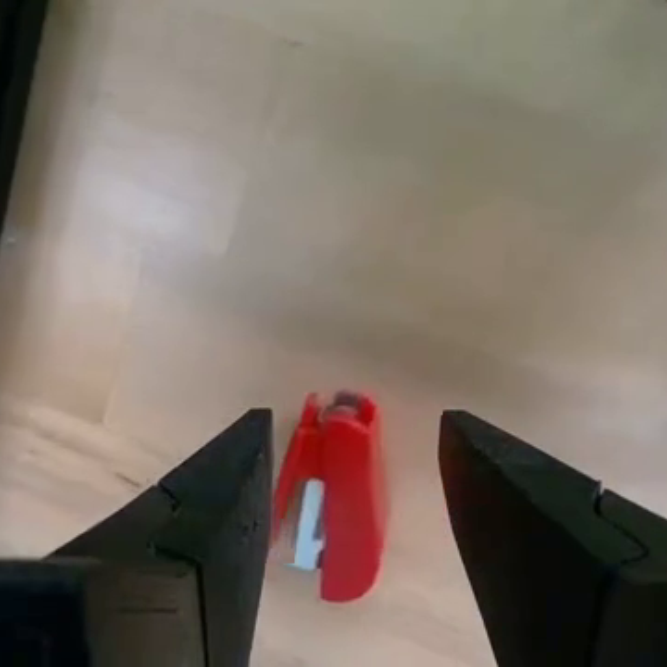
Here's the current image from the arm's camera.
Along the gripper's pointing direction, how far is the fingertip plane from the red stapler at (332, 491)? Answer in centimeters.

Approximately 0.6 cm.

